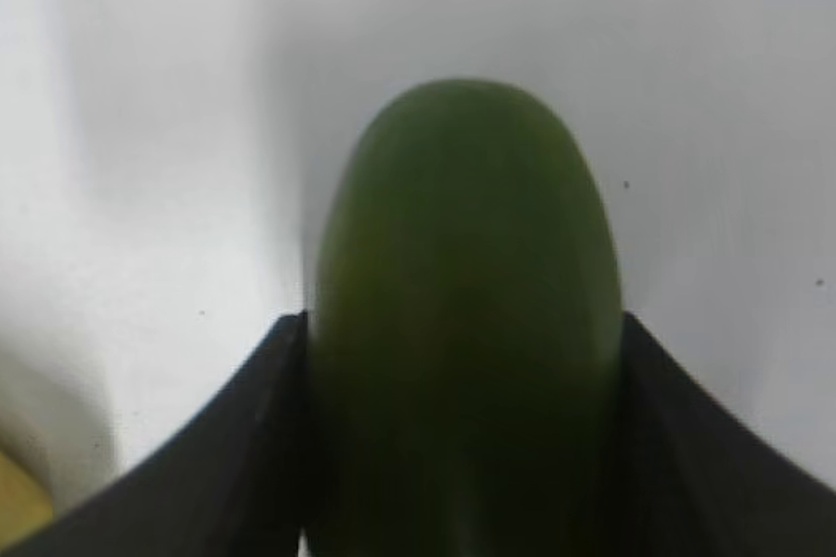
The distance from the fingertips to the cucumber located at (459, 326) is 0.04 m.
